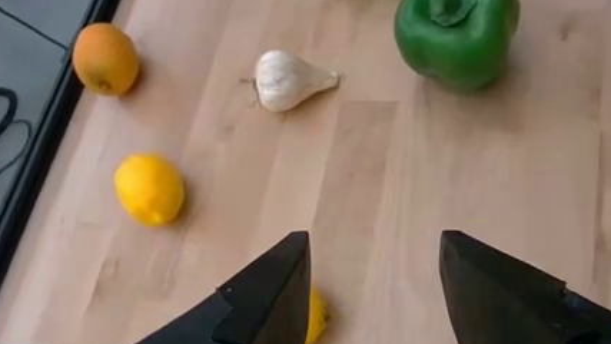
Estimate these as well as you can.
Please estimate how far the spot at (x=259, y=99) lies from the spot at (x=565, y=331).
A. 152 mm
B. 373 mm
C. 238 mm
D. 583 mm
B
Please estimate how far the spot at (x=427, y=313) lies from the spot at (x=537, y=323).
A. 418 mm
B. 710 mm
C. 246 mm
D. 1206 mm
C
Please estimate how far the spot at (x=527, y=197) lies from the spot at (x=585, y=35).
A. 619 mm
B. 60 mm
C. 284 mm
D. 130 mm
D
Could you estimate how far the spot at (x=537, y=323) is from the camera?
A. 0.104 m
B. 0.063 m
B
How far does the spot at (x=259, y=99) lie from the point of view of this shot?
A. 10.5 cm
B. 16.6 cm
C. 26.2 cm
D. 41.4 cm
D
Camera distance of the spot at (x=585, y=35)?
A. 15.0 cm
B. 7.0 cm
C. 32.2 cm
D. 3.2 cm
C
